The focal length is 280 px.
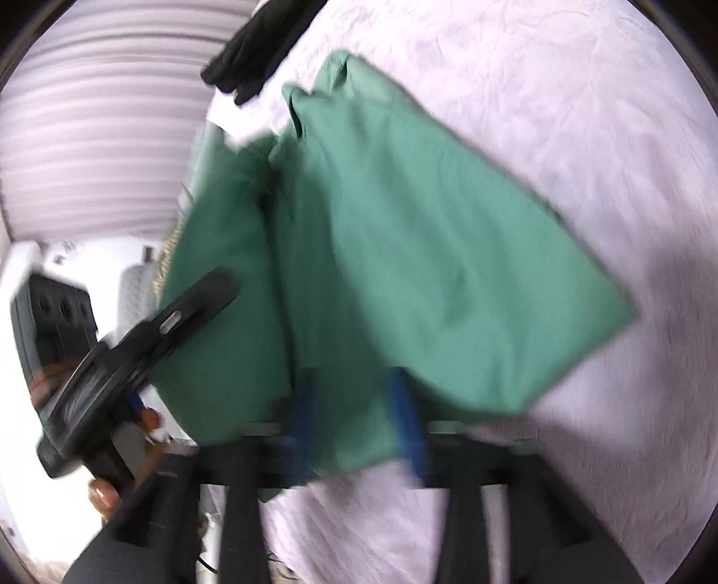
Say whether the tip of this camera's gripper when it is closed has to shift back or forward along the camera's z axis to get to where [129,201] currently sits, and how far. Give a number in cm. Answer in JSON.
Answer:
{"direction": "forward", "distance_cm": 133.7}

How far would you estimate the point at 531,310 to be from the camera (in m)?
0.08

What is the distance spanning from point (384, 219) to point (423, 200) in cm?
2.1

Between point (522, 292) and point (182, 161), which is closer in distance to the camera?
point (522, 292)

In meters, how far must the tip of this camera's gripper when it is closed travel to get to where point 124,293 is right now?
1.94

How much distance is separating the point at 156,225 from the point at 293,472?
247.5 cm

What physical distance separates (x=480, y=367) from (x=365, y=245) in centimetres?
7.8

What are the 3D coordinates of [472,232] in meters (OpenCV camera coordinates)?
(0.045, -0.025, 0.098)

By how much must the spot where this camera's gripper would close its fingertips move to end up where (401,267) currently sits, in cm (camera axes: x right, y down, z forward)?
(1.9, -5.0, -1.3)

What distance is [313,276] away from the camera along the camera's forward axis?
15.6 centimetres

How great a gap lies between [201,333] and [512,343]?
14.3 centimetres

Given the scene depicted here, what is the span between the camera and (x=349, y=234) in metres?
0.14

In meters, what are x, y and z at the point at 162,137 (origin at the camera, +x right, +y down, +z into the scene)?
(-1.240, -1.035, 1.228)

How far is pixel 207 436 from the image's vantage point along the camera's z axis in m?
0.11

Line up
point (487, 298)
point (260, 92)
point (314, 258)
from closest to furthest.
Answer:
point (487, 298) → point (314, 258) → point (260, 92)

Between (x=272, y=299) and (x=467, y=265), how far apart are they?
0.11 meters

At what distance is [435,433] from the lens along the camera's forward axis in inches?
2.97

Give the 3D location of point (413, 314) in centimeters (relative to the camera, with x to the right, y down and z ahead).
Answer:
(2.4, 0.7, 11.1)

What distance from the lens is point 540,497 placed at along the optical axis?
0.05 metres

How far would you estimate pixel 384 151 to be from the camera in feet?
0.42

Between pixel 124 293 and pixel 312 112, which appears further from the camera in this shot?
pixel 124 293

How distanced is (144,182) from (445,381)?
7.212 feet

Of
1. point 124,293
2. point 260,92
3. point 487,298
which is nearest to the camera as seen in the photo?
point 487,298

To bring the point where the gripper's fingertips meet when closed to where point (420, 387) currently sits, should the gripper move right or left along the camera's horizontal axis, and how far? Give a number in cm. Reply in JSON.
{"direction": "right", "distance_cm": 2.5}

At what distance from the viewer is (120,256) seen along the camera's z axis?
156.3 centimetres

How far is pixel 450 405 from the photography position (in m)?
0.10

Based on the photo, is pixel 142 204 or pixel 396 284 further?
pixel 142 204
